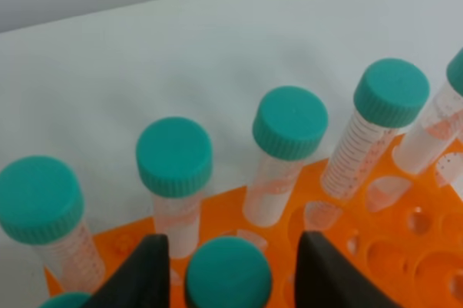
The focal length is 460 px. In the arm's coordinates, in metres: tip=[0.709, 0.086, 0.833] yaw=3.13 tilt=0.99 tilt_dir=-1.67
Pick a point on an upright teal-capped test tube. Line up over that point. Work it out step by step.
Upright teal-capped test tube: pixel (229, 281)
Spot straight below the gripper: (234, 267)
Offset right in the image ≈ -0.004 m
Offset up in the image ≈ -0.010 m
Image right, in the arm's axes = (cos(yaw), sin(yaw)) = (cos(3.13), sin(3.13)) = (-1.000, 0.012)
Image up, in the arm's axes = (-sin(yaw), cos(yaw)) = (-0.012, -1.000)
Move = offset right * image right + offset up * image up = -0.004 * (-1.000, 0.012) + (-0.010) * (-0.012, -1.000) = (0.004, 0.010) m
New position = tip + move = (0.709, 0.086) + (0.004, 0.010) = (0.713, 0.096) m
Length of the move = sqrt(0.004^2 + 0.010^2) = 0.011 m
Lined up to begin with (within 0.02 m)? 0.011 < 0.02, so yes
